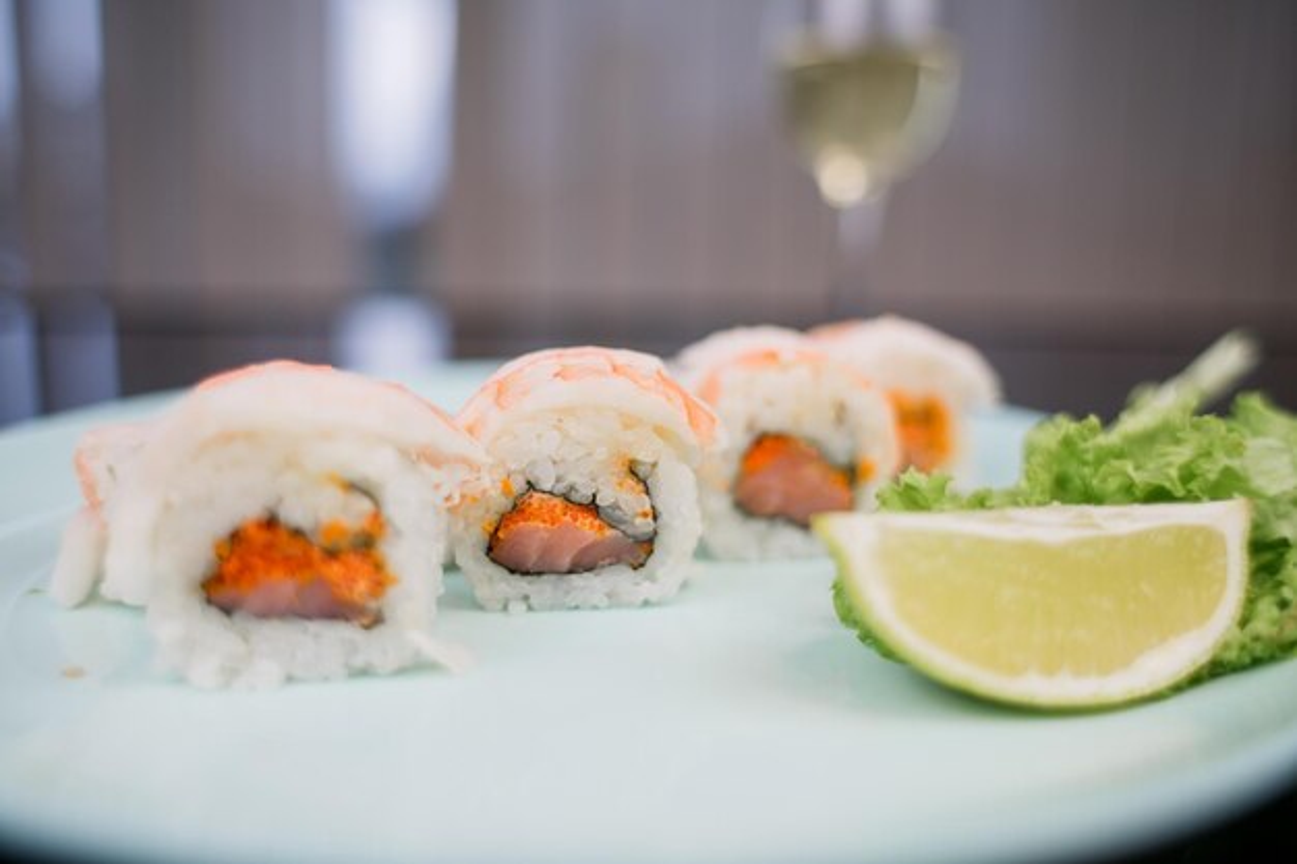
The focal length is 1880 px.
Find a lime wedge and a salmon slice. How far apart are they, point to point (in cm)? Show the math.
Lime wedge: pixel (1047, 593), depth ≈ 26.2 cm
Salmon slice: pixel (301, 572), depth ≈ 27.9 cm
Offset across the image ≈ 10.7 cm
Depth offset = 27.9 - 26.2 = 1.7 cm
Distance = sqrt(offset across the image^2 + depth offset^2) = sqrt(10.7^2 + 1.7^2) = 10.8 cm
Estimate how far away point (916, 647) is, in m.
0.257
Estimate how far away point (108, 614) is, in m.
0.296
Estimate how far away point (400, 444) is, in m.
0.280
